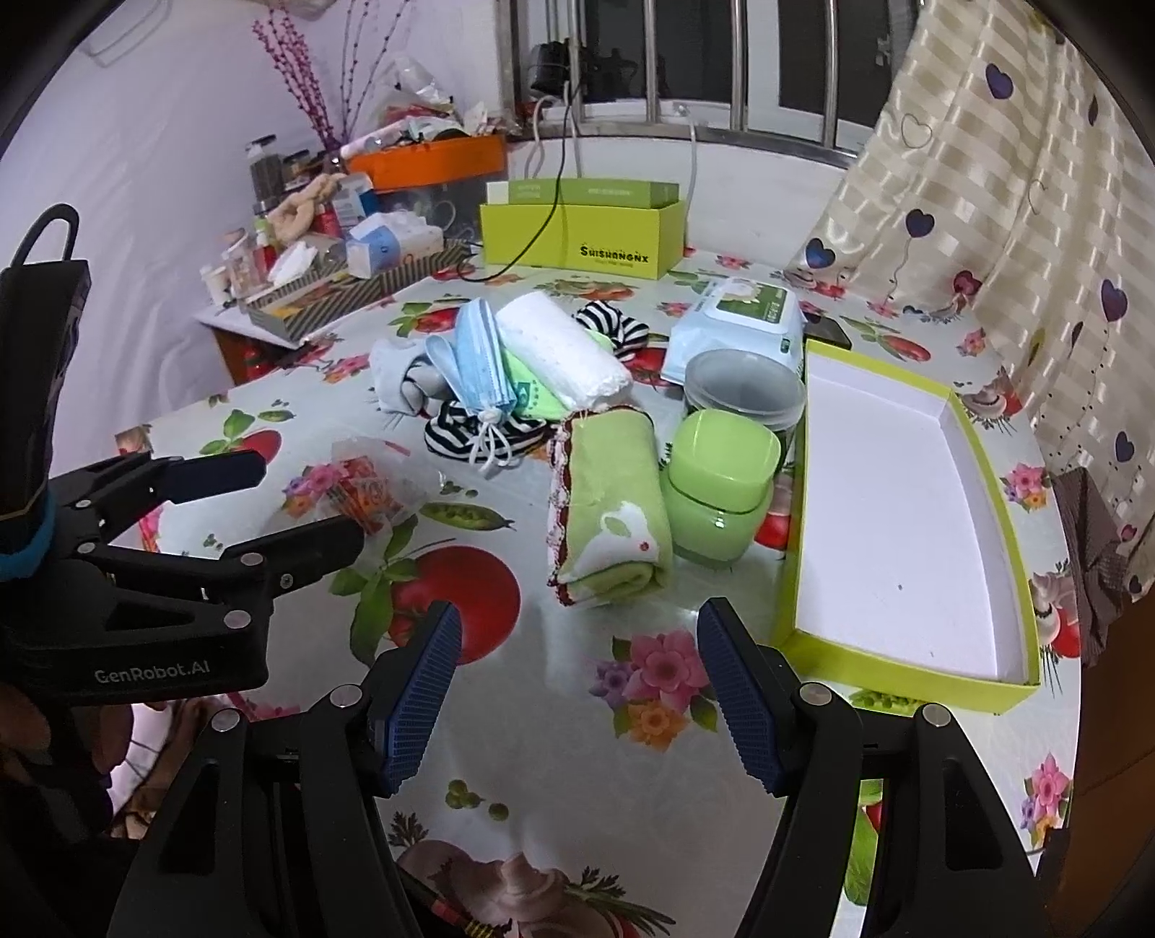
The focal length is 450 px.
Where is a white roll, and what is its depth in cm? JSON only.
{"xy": [587, 379], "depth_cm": 25.4}
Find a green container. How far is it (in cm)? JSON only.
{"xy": [723, 457], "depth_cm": 18.3}
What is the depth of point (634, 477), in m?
0.199
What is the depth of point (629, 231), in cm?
48.7
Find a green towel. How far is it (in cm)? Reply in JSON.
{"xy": [611, 545], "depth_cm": 17.5}
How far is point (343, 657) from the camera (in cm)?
17.9
